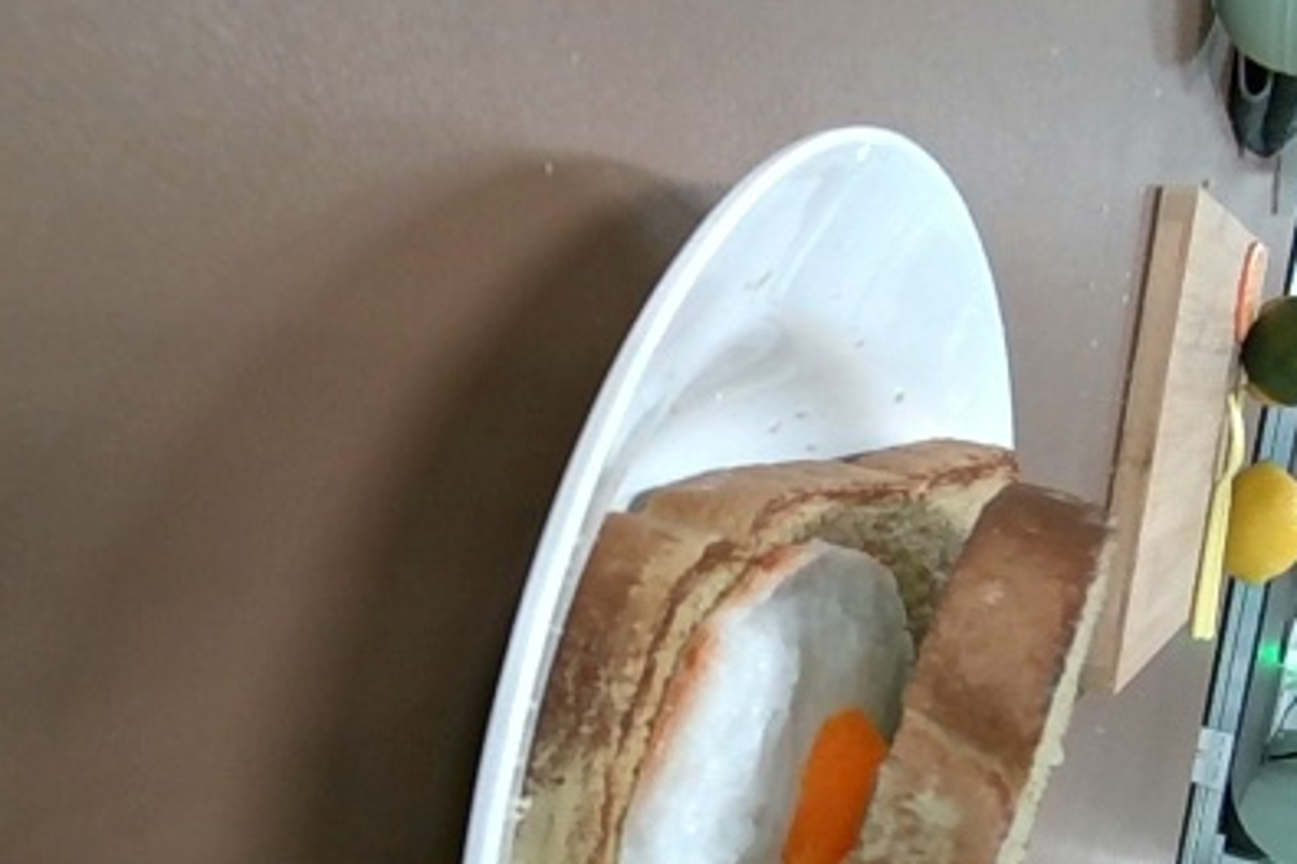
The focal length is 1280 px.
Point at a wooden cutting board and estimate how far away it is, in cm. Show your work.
Location: (1180, 386)
Edges: (1133, 676), (1210, 199)
Size in the image = sqrt((1210 - 1133)^2 + (676 - 199)^2) = 483 px
Physical size: about 23.8 cm
Distance from the camera = focal length * physical size / size in the image = 1280 * 23.8 / 483 = 63.1 cm
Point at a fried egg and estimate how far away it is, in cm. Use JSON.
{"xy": [769, 740], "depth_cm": 18.9}
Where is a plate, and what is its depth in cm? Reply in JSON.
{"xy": [822, 323], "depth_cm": 22.1}
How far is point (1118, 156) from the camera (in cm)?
48.4
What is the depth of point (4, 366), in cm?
11.4
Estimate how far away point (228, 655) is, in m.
0.14
